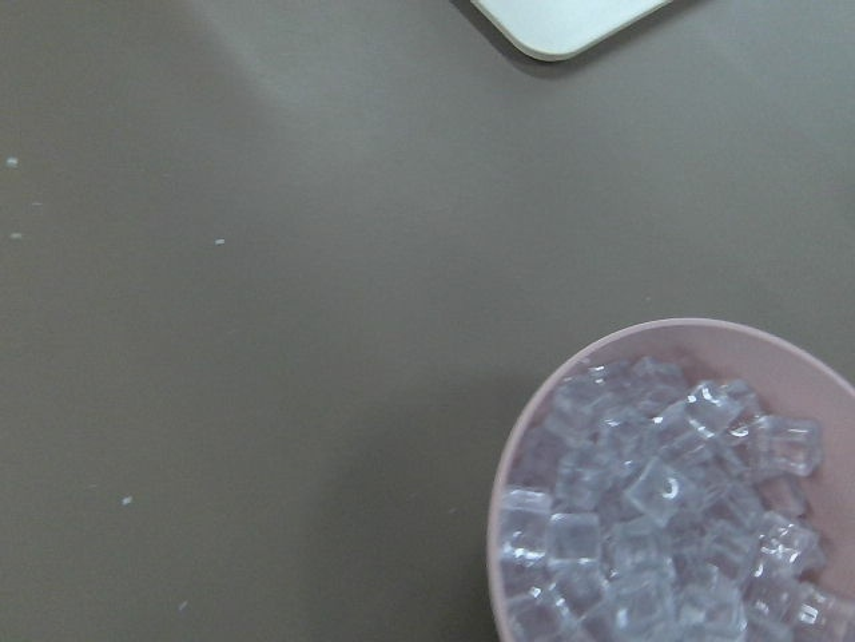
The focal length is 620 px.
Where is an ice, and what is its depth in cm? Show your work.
Pixel: (524, 507)
Edges: (519, 557), (529, 489)
Size in pixels = √((529 - 519)² + (557 - 489)²) = 69 px
Physical size ≈ 3.0 cm
Distance = focal length × physical size / size in pixels = 620 × 3.0 / 69 = 27.0 cm
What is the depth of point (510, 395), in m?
0.36
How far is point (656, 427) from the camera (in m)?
0.30
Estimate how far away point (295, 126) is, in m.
0.42
